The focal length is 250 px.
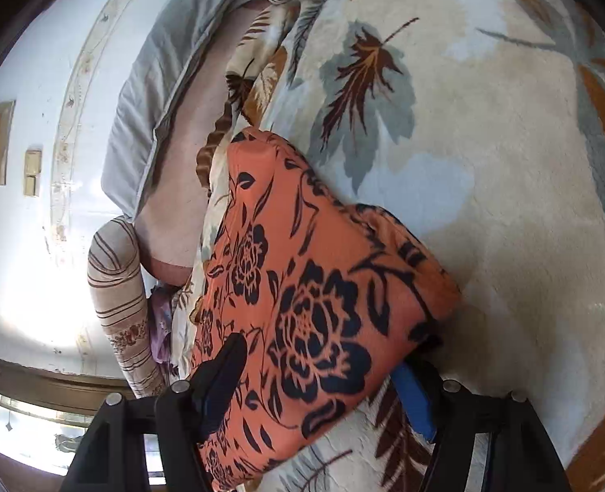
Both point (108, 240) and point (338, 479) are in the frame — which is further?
point (108, 240)

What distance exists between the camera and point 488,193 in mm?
78

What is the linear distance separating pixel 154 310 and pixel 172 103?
1.744 ft

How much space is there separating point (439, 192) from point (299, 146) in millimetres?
150

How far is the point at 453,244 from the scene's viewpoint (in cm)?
9.1

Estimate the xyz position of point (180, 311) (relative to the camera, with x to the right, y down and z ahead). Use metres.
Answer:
(-0.328, 0.167, 0.596)

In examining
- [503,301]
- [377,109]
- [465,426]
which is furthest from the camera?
[377,109]

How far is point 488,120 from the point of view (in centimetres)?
7.7

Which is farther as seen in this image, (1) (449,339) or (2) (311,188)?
(2) (311,188)

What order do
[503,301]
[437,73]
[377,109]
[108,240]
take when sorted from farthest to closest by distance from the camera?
[108,240] → [377,109] → [437,73] → [503,301]

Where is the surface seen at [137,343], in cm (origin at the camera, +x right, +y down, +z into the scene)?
(-45.5, 25.2, 53.8)

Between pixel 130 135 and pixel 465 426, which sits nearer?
pixel 465 426

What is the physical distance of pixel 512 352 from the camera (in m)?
0.060

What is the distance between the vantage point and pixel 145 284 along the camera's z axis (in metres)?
0.667

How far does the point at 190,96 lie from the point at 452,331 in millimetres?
549

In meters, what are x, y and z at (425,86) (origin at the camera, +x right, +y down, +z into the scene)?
(0.067, -0.091, 0.107)

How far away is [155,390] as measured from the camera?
626 mm

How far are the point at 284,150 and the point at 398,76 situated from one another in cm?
10.6

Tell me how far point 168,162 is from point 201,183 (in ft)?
0.309

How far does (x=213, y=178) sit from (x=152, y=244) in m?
0.250

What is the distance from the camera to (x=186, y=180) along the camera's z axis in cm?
48.2

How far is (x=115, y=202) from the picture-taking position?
40.9 cm

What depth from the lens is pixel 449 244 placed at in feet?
0.303
